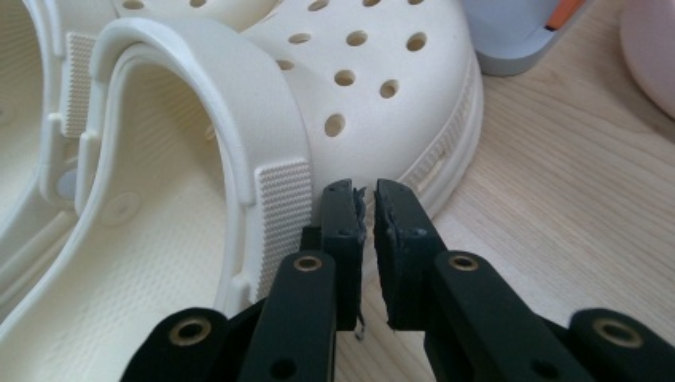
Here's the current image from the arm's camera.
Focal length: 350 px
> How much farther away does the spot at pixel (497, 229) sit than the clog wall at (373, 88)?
My estimate is 5 cm.
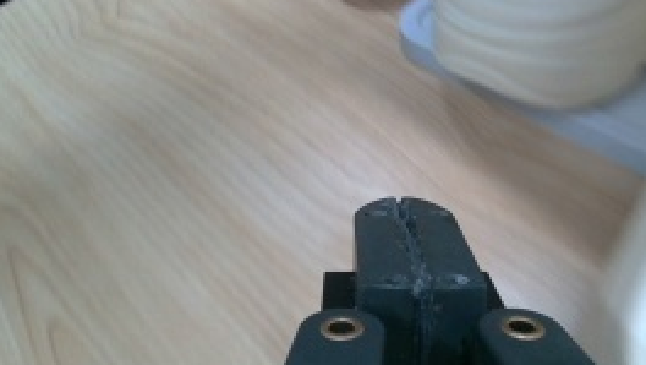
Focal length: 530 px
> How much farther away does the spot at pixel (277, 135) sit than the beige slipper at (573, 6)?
My estimate is 8 cm.
